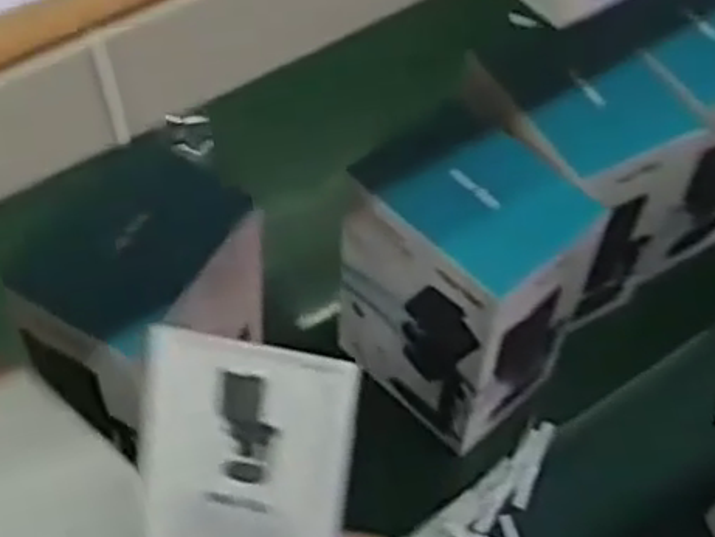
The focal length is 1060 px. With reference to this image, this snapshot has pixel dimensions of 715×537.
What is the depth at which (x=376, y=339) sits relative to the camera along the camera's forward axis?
34.25 inches

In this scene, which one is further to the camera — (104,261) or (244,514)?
(104,261)

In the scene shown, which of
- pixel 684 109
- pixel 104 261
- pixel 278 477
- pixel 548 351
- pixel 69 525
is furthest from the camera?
pixel 548 351

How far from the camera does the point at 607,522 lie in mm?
841

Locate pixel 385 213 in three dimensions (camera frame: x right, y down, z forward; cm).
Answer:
(1.9, -3.7, 72.8)

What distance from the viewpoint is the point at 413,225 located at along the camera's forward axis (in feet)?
2.35

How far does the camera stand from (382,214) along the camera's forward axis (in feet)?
2.40

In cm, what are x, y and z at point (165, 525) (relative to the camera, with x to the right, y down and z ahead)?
(-7.3, 9.8, 39.8)

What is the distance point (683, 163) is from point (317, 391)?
20.21 inches

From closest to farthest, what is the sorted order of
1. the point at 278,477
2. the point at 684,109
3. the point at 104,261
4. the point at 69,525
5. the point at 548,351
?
the point at 278,477
the point at 69,525
the point at 104,261
the point at 684,109
the point at 548,351

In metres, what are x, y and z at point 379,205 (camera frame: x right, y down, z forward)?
(0.015, -0.043, 0.731)

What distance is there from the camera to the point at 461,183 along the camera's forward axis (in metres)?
0.73

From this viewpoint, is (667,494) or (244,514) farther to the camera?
(667,494)

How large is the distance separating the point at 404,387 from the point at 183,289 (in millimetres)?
232

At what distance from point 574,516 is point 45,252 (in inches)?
18.04

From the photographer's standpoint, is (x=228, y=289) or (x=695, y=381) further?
(x=695, y=381)

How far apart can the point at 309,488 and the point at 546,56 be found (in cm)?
50.3

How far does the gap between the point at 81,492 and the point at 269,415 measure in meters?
0.25

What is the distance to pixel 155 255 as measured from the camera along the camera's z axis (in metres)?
0.71

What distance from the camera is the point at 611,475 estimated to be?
0.86 m

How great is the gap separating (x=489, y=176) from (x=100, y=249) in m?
0.27

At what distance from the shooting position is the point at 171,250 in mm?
717

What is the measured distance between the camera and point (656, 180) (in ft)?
2.66
